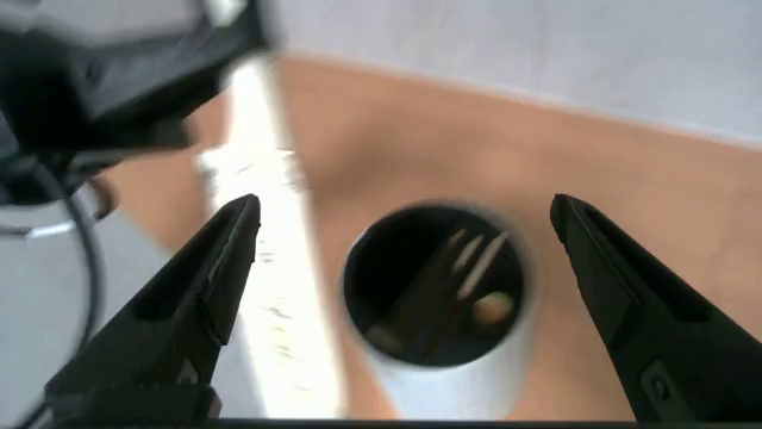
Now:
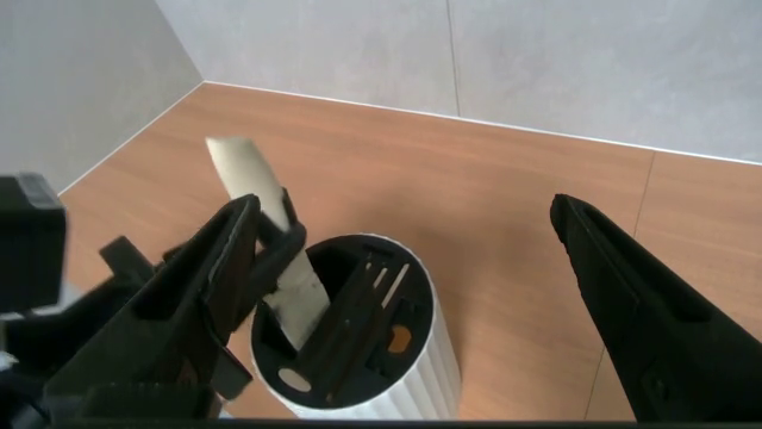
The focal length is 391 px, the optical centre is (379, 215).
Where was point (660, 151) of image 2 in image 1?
[760, 147]
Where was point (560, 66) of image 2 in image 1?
[655, 46]
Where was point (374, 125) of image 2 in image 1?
[438, 101]
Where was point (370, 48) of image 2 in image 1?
[444, 20]
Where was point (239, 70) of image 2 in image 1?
[303, 39]
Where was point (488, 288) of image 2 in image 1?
[554, 275]
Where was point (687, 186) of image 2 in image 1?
out of view
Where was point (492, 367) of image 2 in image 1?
[555, 354]
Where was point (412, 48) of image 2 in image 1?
[490, 21]
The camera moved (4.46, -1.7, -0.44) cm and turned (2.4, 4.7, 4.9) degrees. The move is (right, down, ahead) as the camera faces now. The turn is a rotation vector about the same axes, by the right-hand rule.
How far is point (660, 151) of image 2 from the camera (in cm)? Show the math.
In image 1: (760, 147)
Lens distortion: small
With the camera's turn undone = (760, 147) rotated by (-2.4, -4.7, -4.9) degrees = (694, 140)
Shift in x = 694 − 660 = 34 px
Pixels from centre = 694 − 379 = 315 px
Depth = (focal length × move right − pixels from centre × move ahead) / shift = (391 × 4.46 − 315 × (-0.44)) / 34 = (1743.86 − (-138.6)) / 34 = 1882.46 / 34 = 55.4 cm
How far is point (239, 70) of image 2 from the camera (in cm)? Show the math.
In image 1: (303, 39)
Lens distortion: small
With the camera's turn undone = (303, 39) rotated by (-2.4, -4.7, -4.9) degrees = (257, 63)
Shift in x = 257 − 239 = 18 px
Pixels from centre = 257 − 379 = -122 px
Depth = (focal length × move right − pixels from centre × move ahead) / shift = (391 × 4.46 − (-122) × (-0.44)) / 18 = (1743.86 − 53.68) / 18 = 1690.18 / 18 = 93.9 cm
